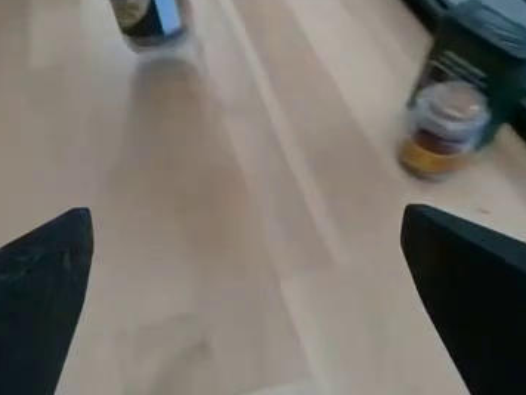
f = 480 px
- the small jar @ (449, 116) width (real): 1.6 inches
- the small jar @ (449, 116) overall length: 2.5 inches
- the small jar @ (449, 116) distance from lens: 10.8 inches
